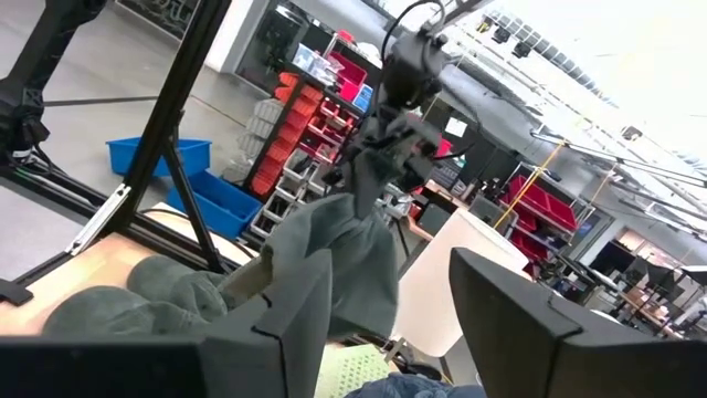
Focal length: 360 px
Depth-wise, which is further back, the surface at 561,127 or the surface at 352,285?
The surface at 561,127
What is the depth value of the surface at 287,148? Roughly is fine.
2.9 meters
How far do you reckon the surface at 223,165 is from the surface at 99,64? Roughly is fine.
2.2 meters
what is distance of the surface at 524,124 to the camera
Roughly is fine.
5.4 meters
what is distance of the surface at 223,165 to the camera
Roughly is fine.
3.4 meters
